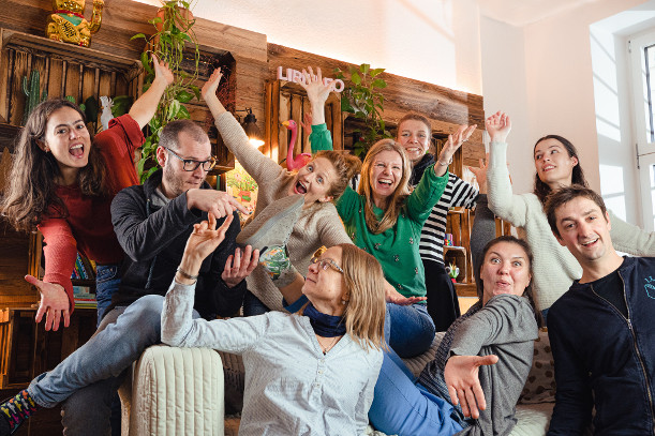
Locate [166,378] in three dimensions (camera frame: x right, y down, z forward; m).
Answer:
(-0.43, 0.43, 1.63)

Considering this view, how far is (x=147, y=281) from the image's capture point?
6.62 ft

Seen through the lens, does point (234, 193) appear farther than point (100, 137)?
Yes

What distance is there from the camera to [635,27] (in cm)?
578

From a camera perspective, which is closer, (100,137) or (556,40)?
(100,137)

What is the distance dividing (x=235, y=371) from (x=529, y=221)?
1.50m

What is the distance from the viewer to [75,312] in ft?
10.7

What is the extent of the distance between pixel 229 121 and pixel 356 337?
4.32ft

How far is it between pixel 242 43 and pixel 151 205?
250cm

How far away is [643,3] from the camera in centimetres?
543

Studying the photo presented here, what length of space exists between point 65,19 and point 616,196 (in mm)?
4759

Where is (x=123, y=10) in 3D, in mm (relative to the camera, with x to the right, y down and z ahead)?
(-1319, -1346, 3979)

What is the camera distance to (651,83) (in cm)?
579

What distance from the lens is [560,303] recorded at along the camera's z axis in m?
2.13

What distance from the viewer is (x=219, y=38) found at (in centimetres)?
424

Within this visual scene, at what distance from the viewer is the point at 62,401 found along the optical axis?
1.79m

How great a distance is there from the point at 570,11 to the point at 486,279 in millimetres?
4611

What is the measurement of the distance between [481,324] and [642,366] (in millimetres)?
501

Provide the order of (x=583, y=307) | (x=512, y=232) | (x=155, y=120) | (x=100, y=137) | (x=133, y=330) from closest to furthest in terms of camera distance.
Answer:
(x=133, y=330) → (x=583, y=307) → (x=100, y=137) → (x=155, y=120) → (x=512, y=232)

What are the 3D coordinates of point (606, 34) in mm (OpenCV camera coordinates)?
(2644, -1739, 5828)

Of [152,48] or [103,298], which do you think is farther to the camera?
[152,48]

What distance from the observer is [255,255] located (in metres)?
1.95

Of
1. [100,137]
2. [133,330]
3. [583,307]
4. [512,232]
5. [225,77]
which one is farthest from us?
[512,232]
